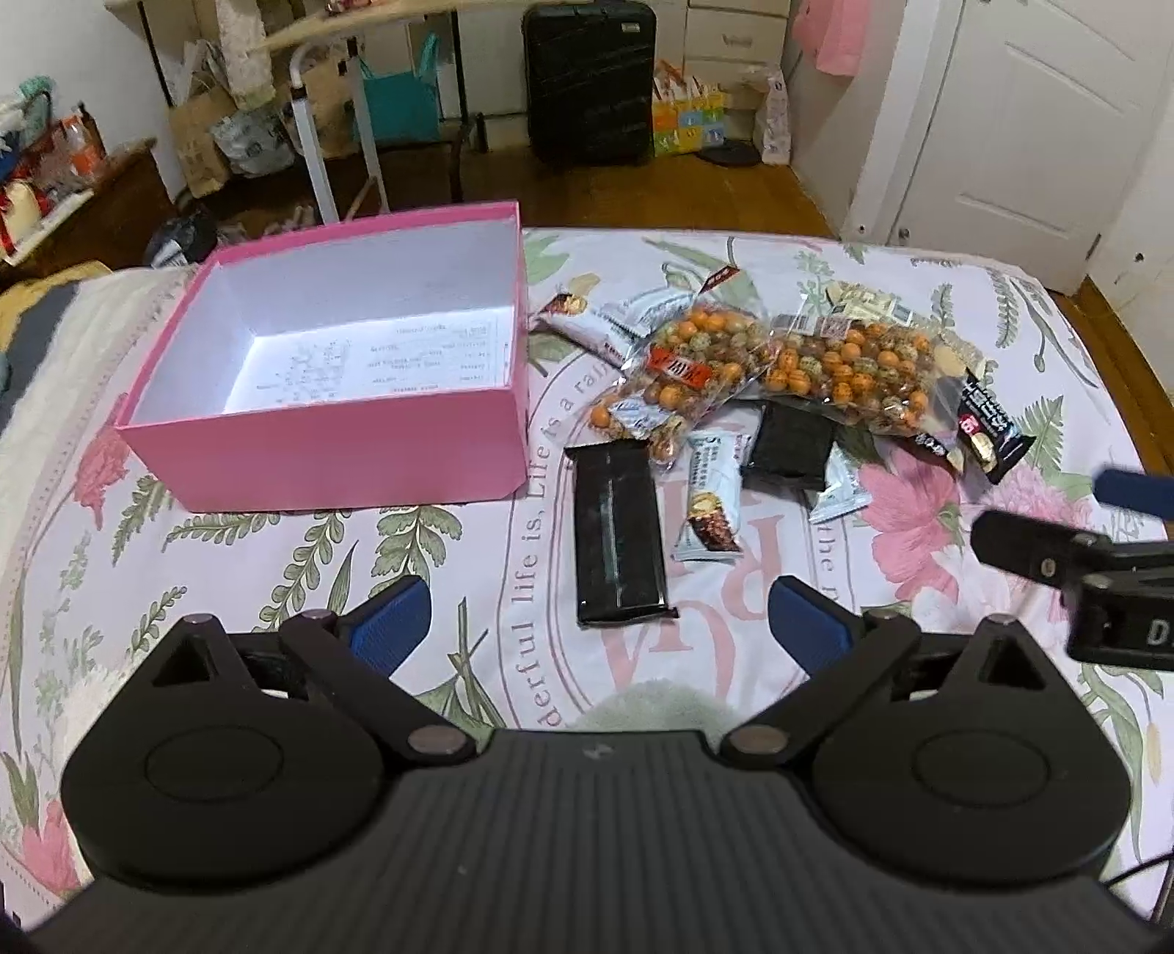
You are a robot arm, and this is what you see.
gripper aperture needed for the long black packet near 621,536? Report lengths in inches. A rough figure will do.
2 inches
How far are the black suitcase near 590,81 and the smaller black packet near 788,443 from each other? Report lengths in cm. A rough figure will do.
138 centimeters
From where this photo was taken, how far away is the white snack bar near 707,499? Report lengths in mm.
347 millimeters
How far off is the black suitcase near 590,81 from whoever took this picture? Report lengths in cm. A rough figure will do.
127 centimeters
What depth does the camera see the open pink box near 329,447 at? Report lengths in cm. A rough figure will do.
30 centimeters
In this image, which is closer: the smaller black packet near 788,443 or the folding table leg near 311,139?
The smaller black packet
